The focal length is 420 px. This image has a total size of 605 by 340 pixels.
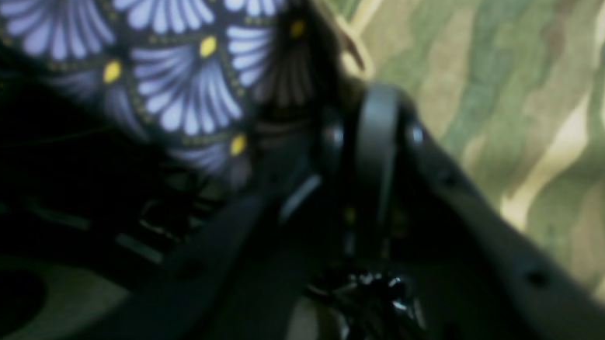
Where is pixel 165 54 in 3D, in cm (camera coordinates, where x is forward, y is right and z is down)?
(12.3, -3.8, -3.3)

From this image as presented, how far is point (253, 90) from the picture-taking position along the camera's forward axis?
12.5 centimetres

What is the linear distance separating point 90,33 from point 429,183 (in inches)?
3.95

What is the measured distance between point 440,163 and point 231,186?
0.203 ft

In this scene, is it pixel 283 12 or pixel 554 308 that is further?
pixel 283 12

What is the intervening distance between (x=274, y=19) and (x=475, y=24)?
0.064 m

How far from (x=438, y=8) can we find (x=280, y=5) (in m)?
0.049

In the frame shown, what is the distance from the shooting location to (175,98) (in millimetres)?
123

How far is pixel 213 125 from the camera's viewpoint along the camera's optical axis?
0.124 m

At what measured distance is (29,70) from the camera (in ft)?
0.403

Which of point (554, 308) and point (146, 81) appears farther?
point (146, 81)

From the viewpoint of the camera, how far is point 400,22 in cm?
12.5

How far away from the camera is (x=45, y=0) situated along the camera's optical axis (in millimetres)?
122

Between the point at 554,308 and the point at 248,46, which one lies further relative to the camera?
the point at 248,46

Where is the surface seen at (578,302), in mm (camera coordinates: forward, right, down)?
(57, 40, 19)

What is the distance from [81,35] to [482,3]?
12.0 centimetres

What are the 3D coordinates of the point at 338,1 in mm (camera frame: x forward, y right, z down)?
(123, 11, -50)

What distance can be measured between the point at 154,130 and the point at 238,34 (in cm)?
3.6

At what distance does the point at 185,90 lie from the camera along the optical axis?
123 millimetres

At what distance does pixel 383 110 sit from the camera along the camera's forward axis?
9.6 cm

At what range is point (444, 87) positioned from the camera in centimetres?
12.6
